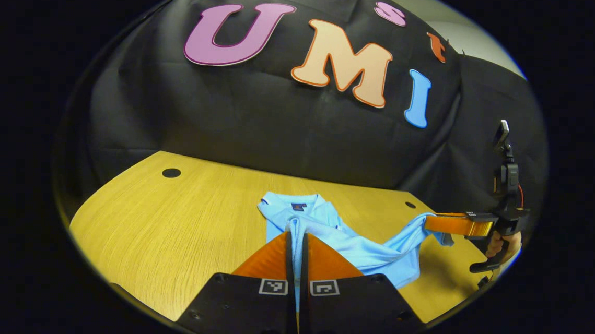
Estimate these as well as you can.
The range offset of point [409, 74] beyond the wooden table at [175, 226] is 232 millimetres.
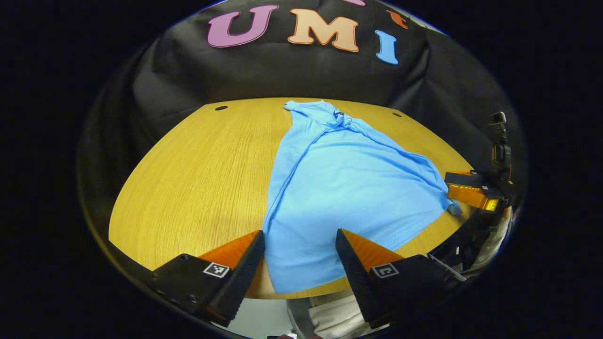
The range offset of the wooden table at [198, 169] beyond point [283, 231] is 65 millimetres.
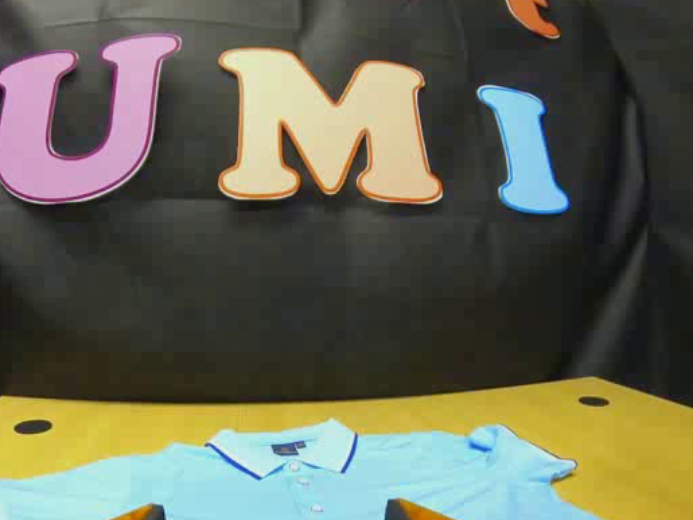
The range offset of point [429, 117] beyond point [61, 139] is 129 millimetres.
